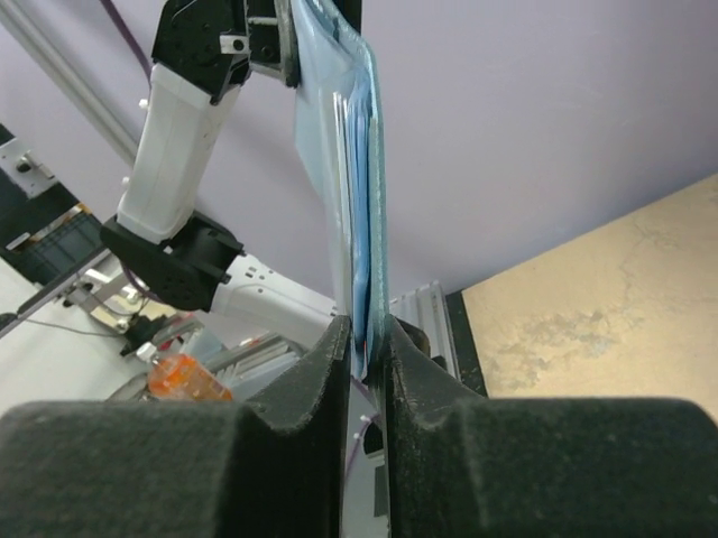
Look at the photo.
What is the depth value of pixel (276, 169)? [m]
about 0.712 meters
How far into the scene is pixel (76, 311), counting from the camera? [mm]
about 1188 millimeters
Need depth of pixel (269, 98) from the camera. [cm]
about 64.7 centimeters
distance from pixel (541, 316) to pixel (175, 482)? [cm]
about 65.3 centimeters
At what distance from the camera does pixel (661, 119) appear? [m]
about 0.625 meters
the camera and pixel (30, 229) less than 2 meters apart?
yep
